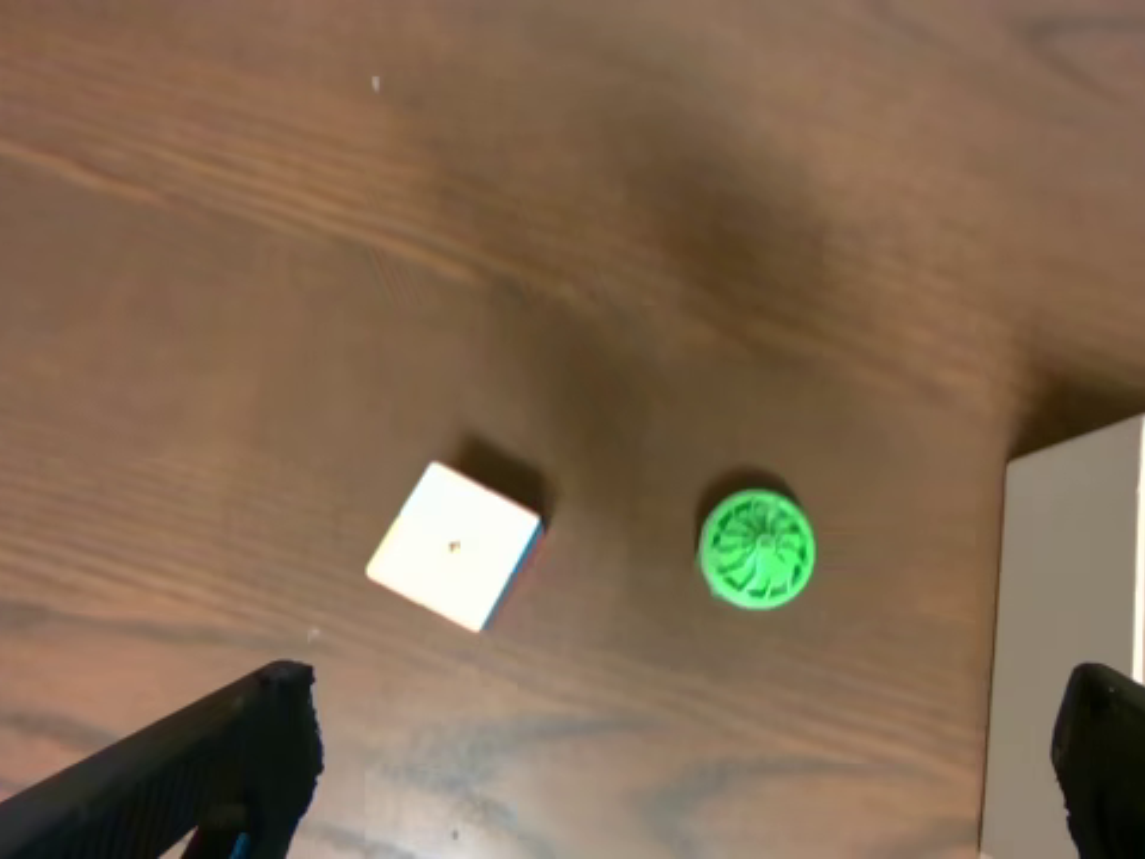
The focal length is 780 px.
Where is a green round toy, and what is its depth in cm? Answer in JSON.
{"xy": [757, 535], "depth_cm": 34.4}
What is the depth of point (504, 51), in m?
0.415
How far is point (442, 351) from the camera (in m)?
0.372
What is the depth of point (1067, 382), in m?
0.413
